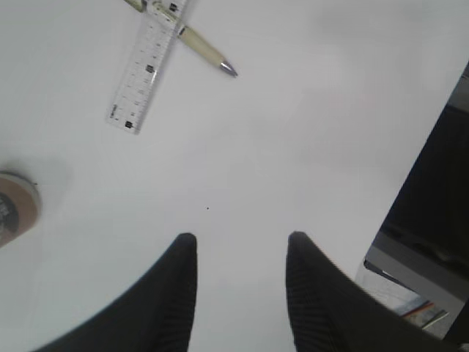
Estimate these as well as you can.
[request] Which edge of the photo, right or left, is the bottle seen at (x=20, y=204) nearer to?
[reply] left
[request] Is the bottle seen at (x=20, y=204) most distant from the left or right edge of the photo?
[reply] right
